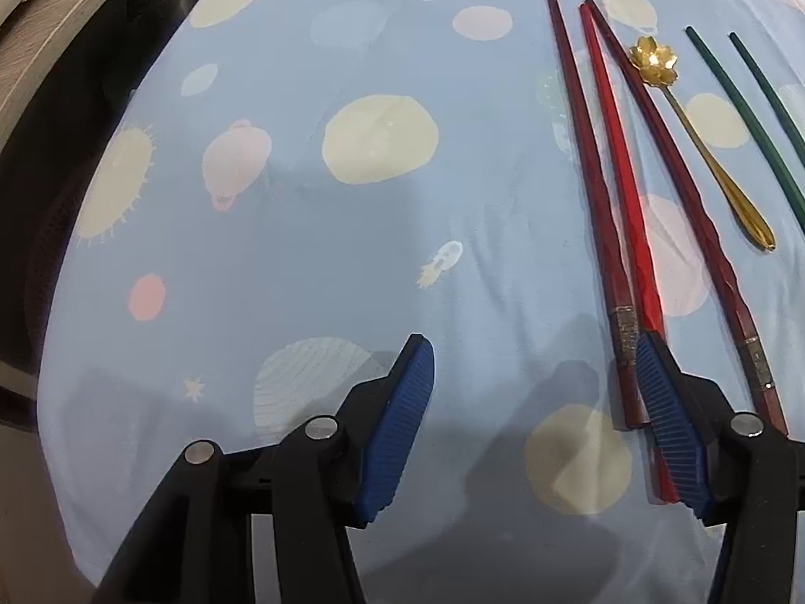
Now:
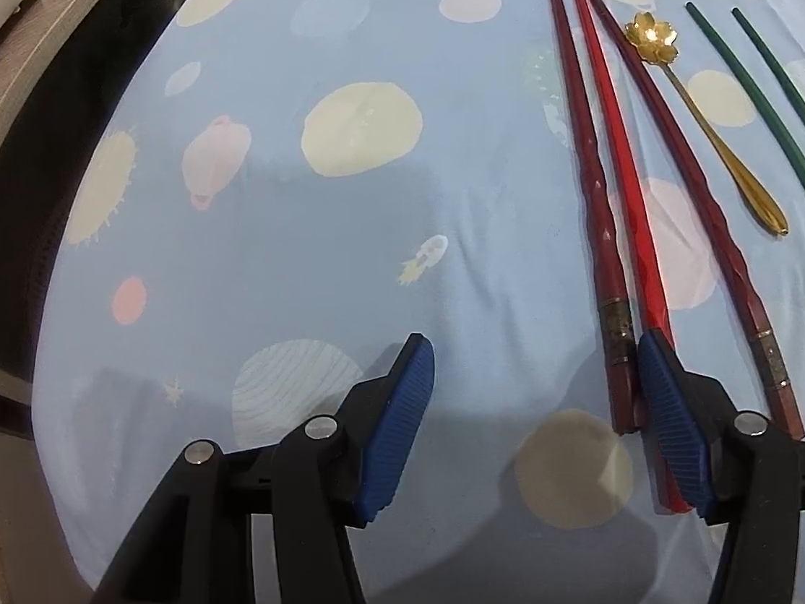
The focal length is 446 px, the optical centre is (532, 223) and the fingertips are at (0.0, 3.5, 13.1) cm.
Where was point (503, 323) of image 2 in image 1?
[515, 326]
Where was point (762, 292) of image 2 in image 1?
[750, 303]
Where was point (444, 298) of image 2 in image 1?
[457, 301]
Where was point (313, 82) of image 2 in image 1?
[333, 91]
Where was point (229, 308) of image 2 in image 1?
[251, 307]
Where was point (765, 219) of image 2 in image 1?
[754, 236]
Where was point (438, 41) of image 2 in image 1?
[453, 56]
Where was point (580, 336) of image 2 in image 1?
[587, 340]
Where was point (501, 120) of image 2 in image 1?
[512, 136]
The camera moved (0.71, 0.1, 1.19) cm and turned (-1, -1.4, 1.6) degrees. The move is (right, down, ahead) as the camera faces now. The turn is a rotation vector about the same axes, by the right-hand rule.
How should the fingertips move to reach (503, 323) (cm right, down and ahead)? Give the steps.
Match in image 1: (515, 326)
Lens distortion: small
Without the rotation = (515, 326) rotated by (1, 1.4, -1.6) degrees = (529, 318)
Shift in x = 529 - 503 = 26 px
Pixels from centre = 529 - 532 = -3 px
Depth = (focal length · move right - pixels from centre · move ahead) / shift = (446 · 0.71 - (-3) · 1.19) / 26 = (316.66 - (-3.57)) / 26 = 320.23 / 26 = 12.3 cm
Right of the camera = (x - centre x) · depth / focal length = (503 - 532) · 12.3 / 446 = -0.8 cm
Down from the camera = (y - centre y) · depth / focal length = (323 - 223) · 12.3 / 446 = 2.8 cm
Offset = (right, down, depth) - fingertips = (-0.8, 2.8, 12.3) - (0.0, 3.5, 13.1) = (-0.8, -0.7, -0.8) cm
Between the fingers? yes
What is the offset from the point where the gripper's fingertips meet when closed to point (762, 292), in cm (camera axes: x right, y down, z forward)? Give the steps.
Match in image 1: (750, 303)
Lens distortion: too large to triangulate
Estimated depth ≈ 14.1 cm
Right of the camera ≈ 8.1 cm
Down from the camera ≈ 2.5 cm
Offset = (right, down, depth) - fingertips = (8.1, 2.5, 14.1) - (0.0, 3.5, 13.1) = (8.1, -1.0, 1.0) cm
Between the fingers? no
